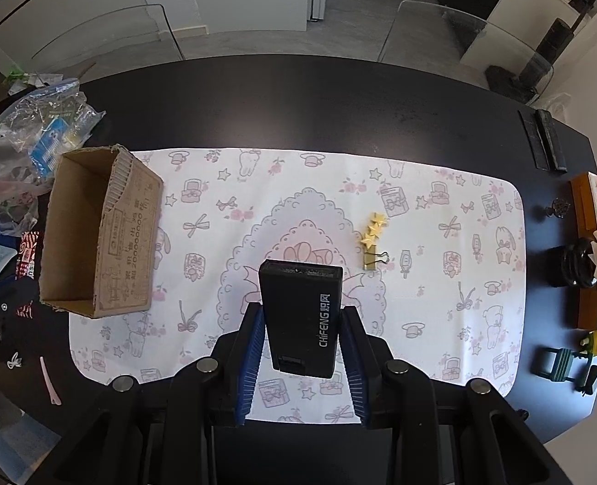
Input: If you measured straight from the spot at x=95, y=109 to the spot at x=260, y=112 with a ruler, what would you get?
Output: 0.365 metres
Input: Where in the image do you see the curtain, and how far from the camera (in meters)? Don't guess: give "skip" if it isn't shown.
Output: skip
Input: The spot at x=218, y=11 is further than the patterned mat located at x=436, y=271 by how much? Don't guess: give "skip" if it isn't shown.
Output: 0.752 metres
